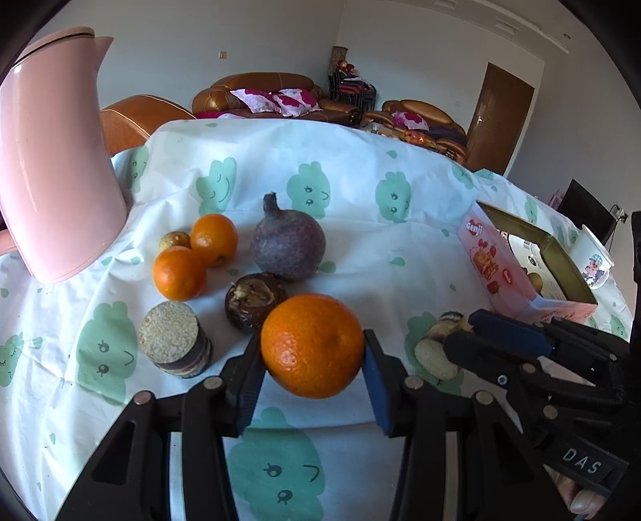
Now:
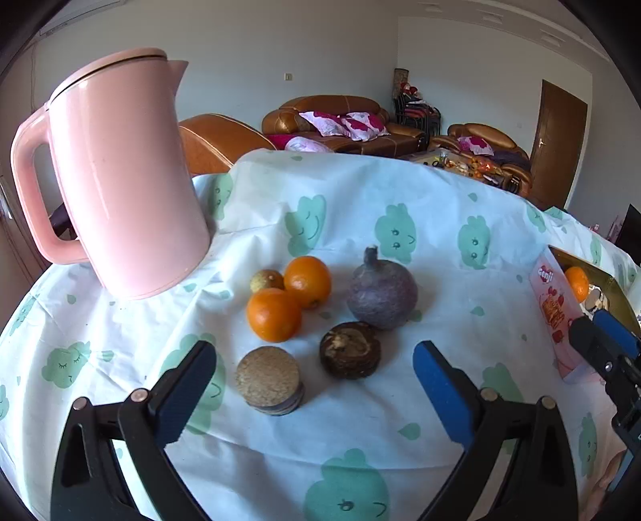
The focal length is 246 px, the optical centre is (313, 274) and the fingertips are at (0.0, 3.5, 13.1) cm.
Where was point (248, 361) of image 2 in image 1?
[150, 318]
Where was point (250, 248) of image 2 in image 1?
[161, 213]
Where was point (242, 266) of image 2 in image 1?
[152, 231]
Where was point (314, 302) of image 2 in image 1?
[220, 258]
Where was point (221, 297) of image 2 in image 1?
[132, 263]
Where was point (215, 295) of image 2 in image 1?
[127, 262]
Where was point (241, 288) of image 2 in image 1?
[150, 252]
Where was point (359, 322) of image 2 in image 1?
[263, 272]
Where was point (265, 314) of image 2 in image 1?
[167, 270]
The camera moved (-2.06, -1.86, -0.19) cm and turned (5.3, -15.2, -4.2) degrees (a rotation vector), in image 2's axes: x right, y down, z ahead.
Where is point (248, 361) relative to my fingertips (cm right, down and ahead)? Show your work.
Match in image 1: (150, 318)
Lens distortion: significant, but it mostly cancels in the depth
With the camera's turn undone = (150, 318) rotated by (-5.3, 15.2, 4.2) degrees = (226, 326)
Shift in y = 326 - 361 = -35 px
Pixels from centre = 326 - 274 = 52 px
Depth = (focal length · move down - pixels from centre · move ahead) / shift = (246 · (-1.86) - 52 · (-0.19)) / (-35) = (-457.56 - (-9.88)) / (-35) = -447.68 / (-35) = 12.8 cm
Right of the camera ≈ -3.6 cm
Down from the camera ≈ 4.9 cm
Offset = (right, down, depth) - fingertips = (-3.6, 4.9, 12.8) - (0.0, 3.5, 13.1) = (-3.6, 1.4, -0.3) cm
Between the fingers? maybe
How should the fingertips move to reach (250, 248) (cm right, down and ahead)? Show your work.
Match in image 1: (161, 213)
Lens distortion: too large to triangulate
Depth by eye ≈ 20.7 cm
Right of the camera = (x - centre x) · depth / focal length = (250 - 313) · 20.7 / 246 = -5.3 cm
Down from the camera = (y - centre y) · depth / focal length = (248 - 274) · 20.7 / 246 = -2.2 cm
Offset = (right, down, depth) - fingertips = (-5.3, -2.2, 20.7) - (0.0, 3.5, 13.1) = (-5.3, -5.7, 7.6) cm
Between the fingers? no
